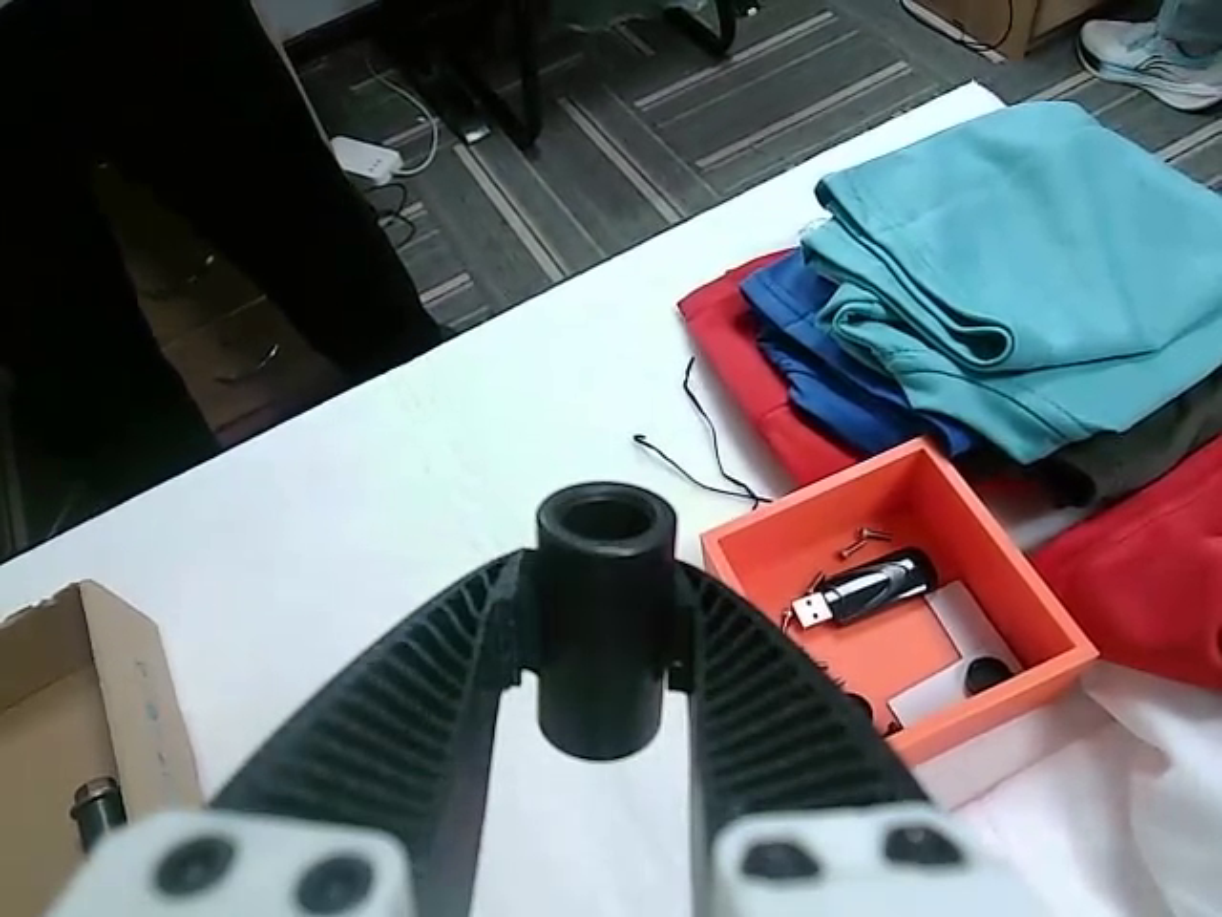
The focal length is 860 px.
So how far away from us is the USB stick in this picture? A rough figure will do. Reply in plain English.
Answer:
Estimated at 342 millimeters.
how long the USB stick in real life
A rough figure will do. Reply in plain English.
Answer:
58 millimeters end to end.
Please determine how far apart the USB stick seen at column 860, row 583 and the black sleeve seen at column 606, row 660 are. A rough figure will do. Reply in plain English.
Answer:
I'd say 234 millimeters.
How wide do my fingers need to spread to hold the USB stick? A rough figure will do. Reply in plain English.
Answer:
roughly 18 millimeters
